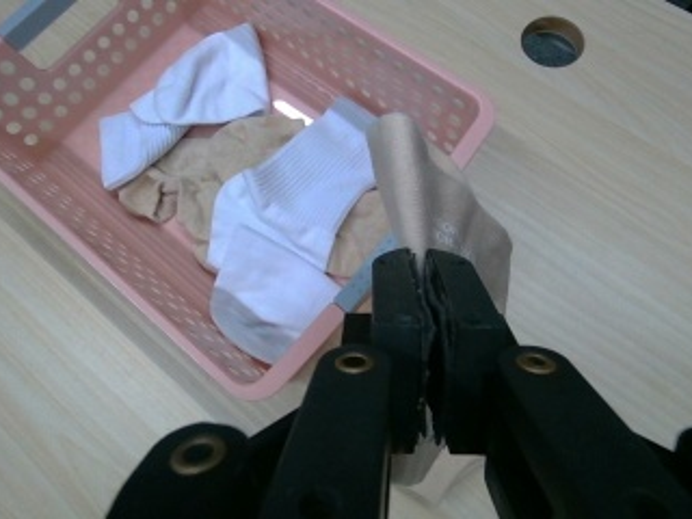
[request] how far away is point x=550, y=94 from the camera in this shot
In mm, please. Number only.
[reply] 349
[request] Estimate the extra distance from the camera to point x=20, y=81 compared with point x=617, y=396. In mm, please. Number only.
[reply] 53
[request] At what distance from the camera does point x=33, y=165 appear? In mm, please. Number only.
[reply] 364
